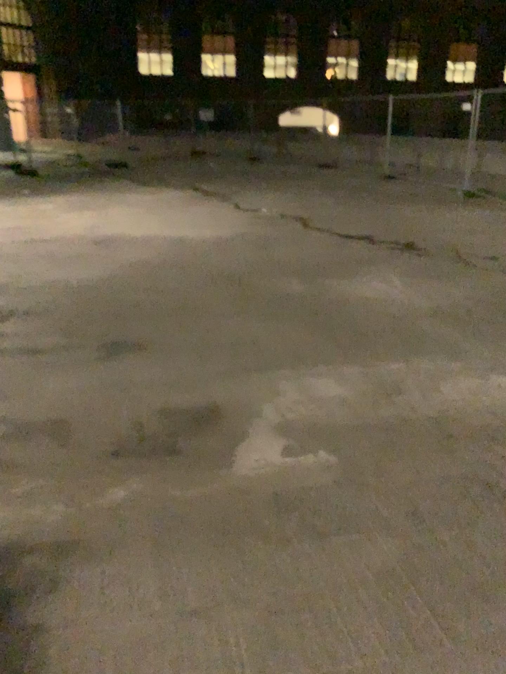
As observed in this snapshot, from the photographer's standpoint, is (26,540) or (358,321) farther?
(358,321)

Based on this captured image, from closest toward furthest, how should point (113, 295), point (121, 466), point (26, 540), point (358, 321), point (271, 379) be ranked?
point (26, 540) → point (121, 466) → point (271, 379) → point (358, 321) → point (113, 295)

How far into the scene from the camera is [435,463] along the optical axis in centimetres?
239

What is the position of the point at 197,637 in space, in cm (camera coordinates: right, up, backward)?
(-15, -85, -156)

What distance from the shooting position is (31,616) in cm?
162

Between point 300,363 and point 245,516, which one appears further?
point 300,363

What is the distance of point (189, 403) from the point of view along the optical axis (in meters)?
2.91

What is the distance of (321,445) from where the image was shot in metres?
2.54

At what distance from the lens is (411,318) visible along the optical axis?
4.25m

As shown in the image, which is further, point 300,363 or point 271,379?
point 300,363

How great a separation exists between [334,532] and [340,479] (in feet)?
1.08

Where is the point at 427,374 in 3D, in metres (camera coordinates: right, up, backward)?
(1.02, -0.26, -3.28)

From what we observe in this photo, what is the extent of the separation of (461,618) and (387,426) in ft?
3.72

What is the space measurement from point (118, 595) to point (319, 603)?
0.60m

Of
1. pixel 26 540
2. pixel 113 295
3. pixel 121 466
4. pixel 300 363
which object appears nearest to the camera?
pixel 26 540

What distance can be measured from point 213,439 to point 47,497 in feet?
2.49

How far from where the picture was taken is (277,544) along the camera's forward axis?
1914 mm

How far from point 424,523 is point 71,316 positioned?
305 cm

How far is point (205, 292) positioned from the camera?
4.84 metres

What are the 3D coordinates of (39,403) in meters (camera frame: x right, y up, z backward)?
(-1.08, -0.37, -2.87)

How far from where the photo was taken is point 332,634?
5.16ft

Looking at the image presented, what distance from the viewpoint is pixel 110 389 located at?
3.02 m

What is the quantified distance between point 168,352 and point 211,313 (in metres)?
0.84
